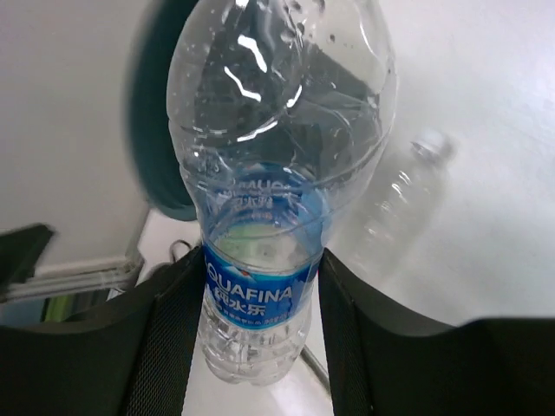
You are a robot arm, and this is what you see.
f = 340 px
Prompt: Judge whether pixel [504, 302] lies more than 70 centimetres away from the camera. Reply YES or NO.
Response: NO

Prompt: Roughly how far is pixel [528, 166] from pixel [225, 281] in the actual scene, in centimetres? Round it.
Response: Around 35 centimetres.

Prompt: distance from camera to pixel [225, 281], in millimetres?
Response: It's roughly 127 millimetres from the lens.

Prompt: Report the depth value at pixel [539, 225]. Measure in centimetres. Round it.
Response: I'd say 33 centimetres.

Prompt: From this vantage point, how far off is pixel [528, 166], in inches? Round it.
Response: Roughly 13 inches.

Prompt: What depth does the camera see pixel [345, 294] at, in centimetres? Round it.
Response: Depth: 9 centimetres.

